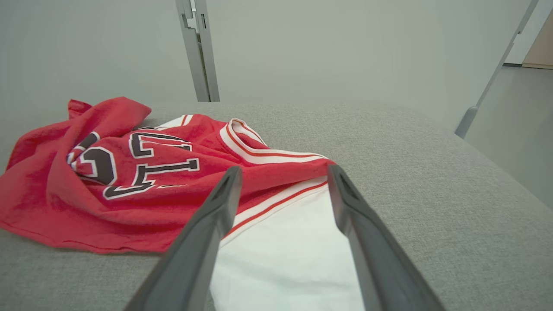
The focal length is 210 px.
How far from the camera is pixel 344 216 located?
0.268 ft

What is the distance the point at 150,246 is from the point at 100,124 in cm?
15.3

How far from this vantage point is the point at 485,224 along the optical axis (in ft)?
0.679

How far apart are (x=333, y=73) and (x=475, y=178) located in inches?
20.90

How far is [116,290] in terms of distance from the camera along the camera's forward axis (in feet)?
0.500

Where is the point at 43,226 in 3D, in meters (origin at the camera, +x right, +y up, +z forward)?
(-0.204, -0.063, 0.177)

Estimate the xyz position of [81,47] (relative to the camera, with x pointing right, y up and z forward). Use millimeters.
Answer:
(-585, 322, 615)

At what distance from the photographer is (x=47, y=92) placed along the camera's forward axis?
68.9 centimetres

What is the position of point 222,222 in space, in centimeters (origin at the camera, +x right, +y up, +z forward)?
(-2.0, -2.6, 8.2)

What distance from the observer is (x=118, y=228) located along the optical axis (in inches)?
7.02

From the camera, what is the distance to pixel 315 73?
2.284ft

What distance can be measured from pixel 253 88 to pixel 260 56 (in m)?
0.104

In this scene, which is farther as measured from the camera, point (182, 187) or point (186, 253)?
point (182, 187)

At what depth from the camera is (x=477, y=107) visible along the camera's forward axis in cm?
78.0

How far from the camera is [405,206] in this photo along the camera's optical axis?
0.719 ft

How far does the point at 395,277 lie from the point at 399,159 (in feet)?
0.869

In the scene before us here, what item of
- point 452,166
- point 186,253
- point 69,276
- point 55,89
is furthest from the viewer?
point 55,89

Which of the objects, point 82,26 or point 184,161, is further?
point 82,26

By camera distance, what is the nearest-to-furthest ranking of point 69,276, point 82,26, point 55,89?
point 69,276
point 82,26
point 55,89

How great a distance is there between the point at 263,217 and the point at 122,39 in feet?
2.369

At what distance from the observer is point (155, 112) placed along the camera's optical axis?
376mm

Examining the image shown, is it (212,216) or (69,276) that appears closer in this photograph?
(212,216)

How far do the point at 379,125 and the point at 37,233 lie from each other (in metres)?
0.444
